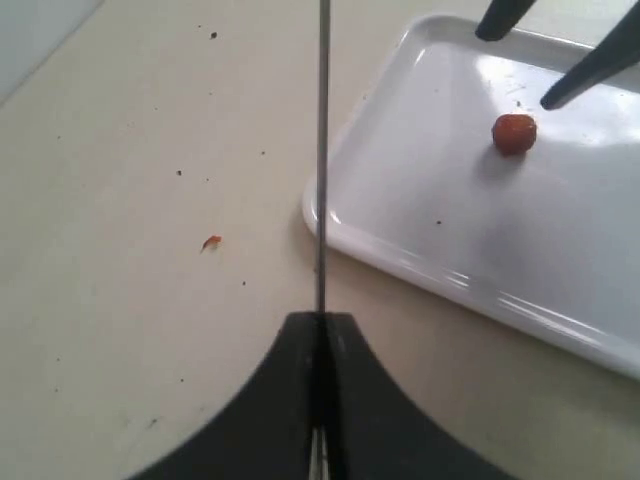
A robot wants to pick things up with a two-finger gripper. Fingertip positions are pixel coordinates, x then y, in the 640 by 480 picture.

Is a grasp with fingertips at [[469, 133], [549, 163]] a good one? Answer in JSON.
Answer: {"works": true}

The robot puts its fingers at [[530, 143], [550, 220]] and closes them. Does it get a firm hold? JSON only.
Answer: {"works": false, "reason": "finger_hits_object"}

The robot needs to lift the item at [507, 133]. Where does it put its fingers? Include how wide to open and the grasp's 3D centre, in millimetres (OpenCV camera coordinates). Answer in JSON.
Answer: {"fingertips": [[471, 131], [552, 153]], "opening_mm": 46, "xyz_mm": [112, -44, 287]}

